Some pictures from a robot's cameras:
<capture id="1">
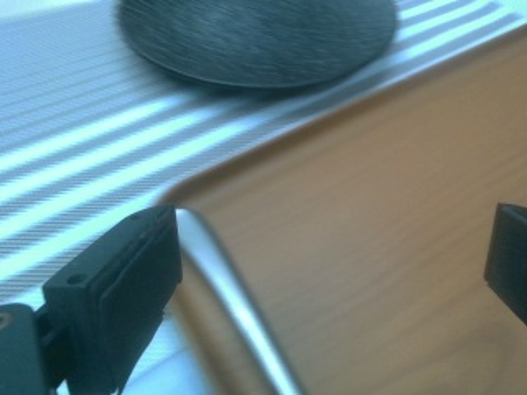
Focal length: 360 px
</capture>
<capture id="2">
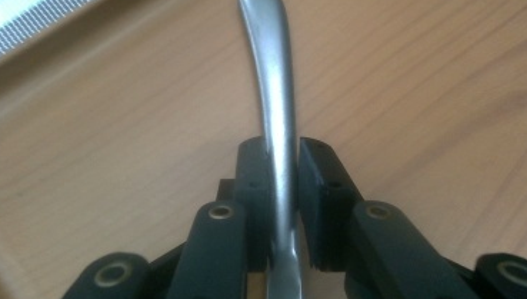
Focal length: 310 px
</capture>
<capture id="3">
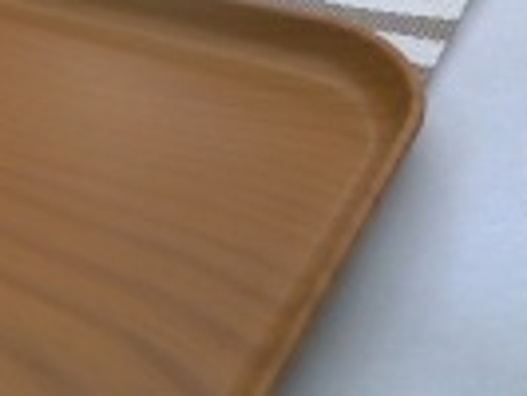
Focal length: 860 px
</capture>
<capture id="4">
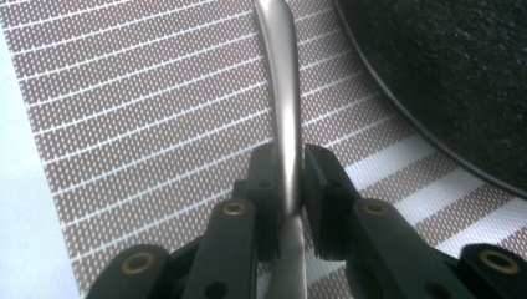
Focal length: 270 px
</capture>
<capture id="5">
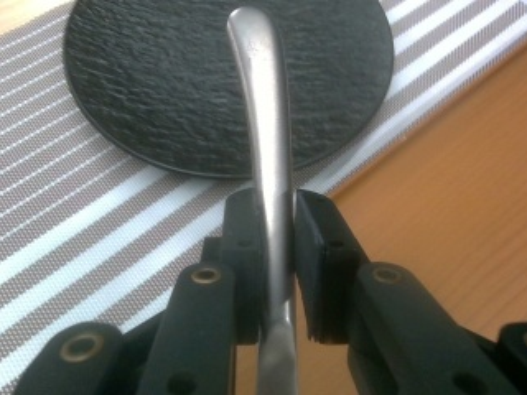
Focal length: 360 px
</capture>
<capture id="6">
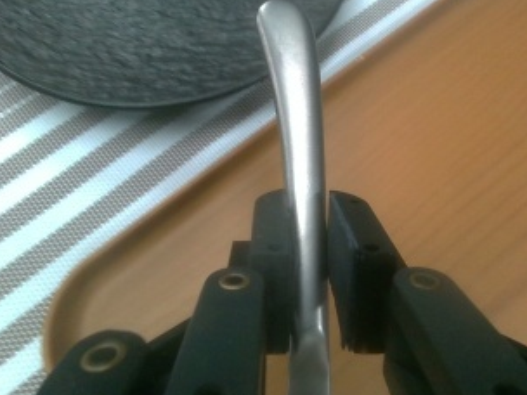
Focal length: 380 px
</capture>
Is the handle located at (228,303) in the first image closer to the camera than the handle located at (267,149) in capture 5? no
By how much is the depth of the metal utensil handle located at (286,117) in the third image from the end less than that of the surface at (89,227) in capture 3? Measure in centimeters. 8.2 cm
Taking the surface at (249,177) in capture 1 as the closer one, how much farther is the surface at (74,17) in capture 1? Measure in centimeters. approx. 10.1 cm
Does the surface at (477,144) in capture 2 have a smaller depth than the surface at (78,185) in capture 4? no
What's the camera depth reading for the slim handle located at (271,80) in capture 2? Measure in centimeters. approx. 10.4 cm
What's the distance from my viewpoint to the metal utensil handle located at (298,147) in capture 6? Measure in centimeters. approx. 9.7 cm
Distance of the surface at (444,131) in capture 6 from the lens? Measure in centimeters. approx. 18.9 cm
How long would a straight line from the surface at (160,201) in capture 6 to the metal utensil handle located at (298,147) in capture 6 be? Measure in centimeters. approx. 9.7 cm
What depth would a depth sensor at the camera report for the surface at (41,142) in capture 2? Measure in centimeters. approx. 10.9 cm
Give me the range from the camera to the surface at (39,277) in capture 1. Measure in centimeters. approx. 17.1 cm
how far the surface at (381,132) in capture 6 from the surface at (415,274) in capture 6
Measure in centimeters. approx. 12.8 cm
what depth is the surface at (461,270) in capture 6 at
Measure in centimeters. approx. 16.6 cm
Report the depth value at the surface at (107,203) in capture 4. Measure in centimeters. approx. 10.1 cm
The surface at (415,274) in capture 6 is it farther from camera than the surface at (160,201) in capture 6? no
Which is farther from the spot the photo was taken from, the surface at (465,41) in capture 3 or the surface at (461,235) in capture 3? the surface at (465,41) in capture 3
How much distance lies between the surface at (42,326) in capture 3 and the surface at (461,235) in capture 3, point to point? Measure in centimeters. approx. 8.8 cm
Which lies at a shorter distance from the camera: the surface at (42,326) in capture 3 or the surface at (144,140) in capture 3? the surface at (42,326) in capture 3
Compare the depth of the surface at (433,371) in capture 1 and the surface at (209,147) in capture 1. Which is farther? the surface at (209,147) in capture 1
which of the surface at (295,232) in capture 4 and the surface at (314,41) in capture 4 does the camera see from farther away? the surface at (314,41) in capture 4
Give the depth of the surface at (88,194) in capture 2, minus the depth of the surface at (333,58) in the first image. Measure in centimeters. -13.6 cm
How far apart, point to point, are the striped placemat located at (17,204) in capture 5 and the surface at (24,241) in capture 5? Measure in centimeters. approx. 2.3 cm
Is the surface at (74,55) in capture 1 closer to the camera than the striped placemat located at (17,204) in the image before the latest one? no
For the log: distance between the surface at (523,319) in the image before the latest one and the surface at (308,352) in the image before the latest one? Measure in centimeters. approx. 11.6 cm
